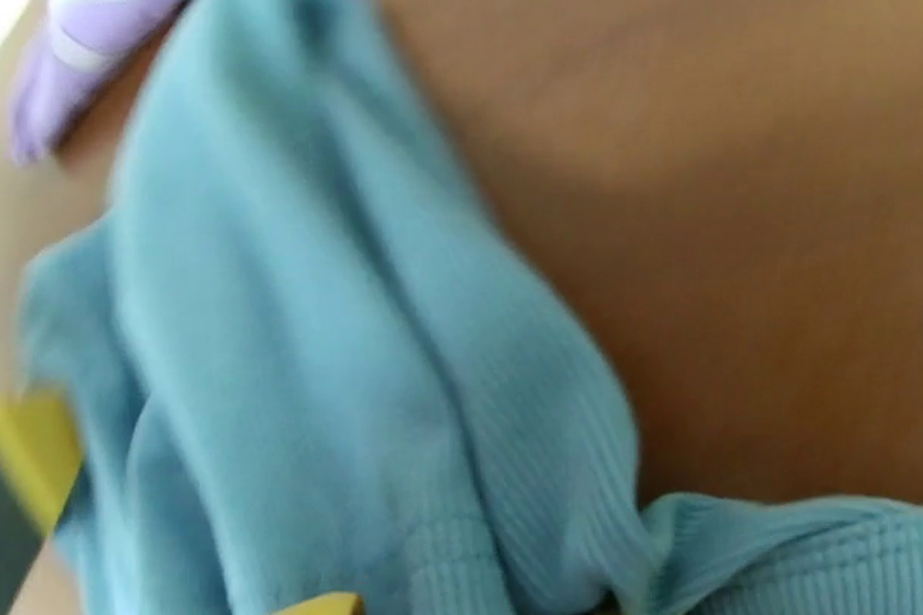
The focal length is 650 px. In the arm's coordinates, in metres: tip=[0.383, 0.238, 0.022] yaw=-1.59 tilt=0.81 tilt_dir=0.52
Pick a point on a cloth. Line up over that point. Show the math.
Cloth: at (332, 390)
Going straight down, the gripper lands at: (506, 604)
Offset right in the image ~ -0.026 m
Offset up in the image ~ 0.034 m
Image right, in the arm's axes = (cos(yaw), sin(yaw)) = (cos(-1.59), sin(-1.59)) = (-0.019, -1.000)
Image up, in the arm's axes = (-sin(yaw), cos(yaw)) = (1.000, -0.019)
Move = offset right * image right + offset up * image up = -0.026 * (-0.019, -1.000) + 0.034 * (1.000, -0.019) = (0.034, 0.025) m
New position = tip + move = (0.383, 0.238) + (0.034, 0.025) = (0.417, 0.263) m
Length of the move = sqrt(0.034**2 + 0.025**2) = 0.042 m
Already lined up (within 0.02 m)? 0.042 >= 0.02, so no
